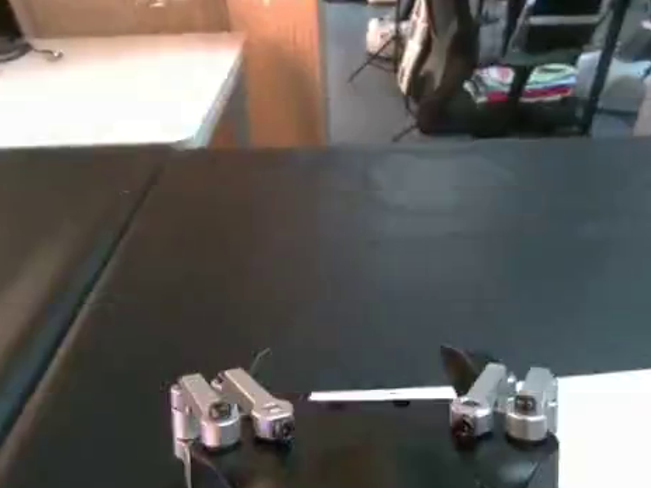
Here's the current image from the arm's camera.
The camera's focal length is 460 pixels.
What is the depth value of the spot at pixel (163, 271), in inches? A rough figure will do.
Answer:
Approximately 14 in
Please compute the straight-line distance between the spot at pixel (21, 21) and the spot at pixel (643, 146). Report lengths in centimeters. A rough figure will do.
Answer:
Approximately 138 cm
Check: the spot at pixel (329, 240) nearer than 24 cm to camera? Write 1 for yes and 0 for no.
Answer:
0
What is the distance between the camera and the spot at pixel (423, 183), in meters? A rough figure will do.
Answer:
Approximately 0.45 m
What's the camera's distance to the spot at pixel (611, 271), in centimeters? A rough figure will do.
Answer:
Approximately 34 cm
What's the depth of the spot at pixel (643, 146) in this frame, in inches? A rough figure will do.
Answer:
Approximately 19 in
